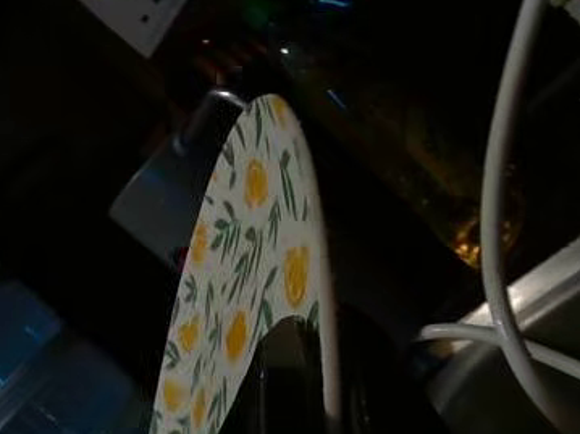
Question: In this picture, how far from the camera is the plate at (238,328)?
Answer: 17.0 centimetres.

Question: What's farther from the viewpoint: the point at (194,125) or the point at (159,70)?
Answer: The point at (159,70).

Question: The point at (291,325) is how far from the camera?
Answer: 10.0 centimetres.

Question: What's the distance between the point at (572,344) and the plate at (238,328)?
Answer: 35.8 centimetres.

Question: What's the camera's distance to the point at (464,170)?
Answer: 49.1 centimetres.

